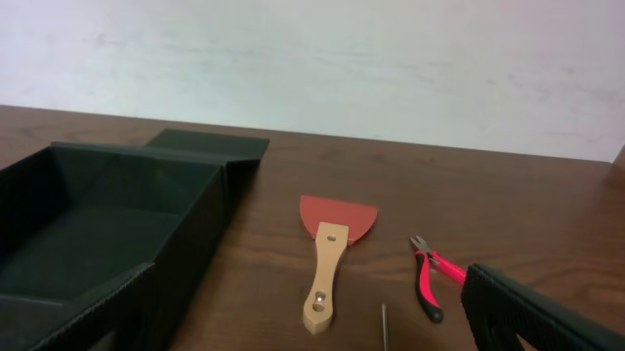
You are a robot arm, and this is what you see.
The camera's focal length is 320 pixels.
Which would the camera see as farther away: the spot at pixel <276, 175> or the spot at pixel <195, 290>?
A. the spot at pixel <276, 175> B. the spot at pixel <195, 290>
A
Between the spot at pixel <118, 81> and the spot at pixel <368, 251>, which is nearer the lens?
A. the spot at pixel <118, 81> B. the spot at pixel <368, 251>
B
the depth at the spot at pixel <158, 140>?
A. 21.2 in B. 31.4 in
A
